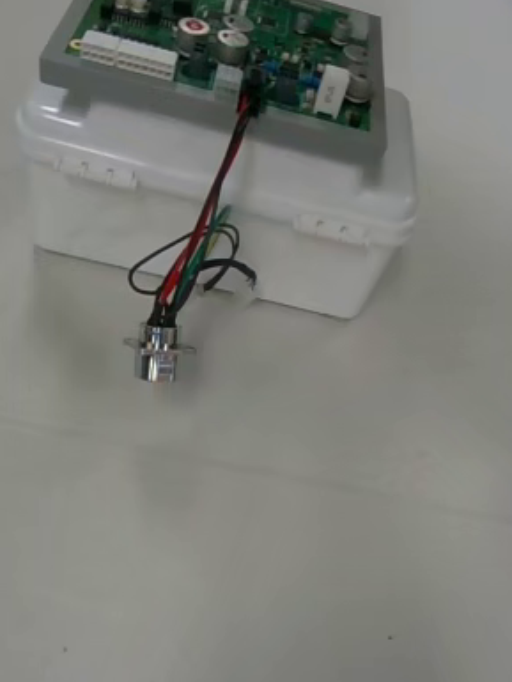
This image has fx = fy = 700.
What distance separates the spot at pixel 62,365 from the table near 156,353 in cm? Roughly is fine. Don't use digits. Nine centimetres
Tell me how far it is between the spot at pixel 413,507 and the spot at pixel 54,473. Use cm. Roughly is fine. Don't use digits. Twenty-one centimetres
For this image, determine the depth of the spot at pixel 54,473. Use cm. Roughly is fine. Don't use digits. Thirty-eight centimetres
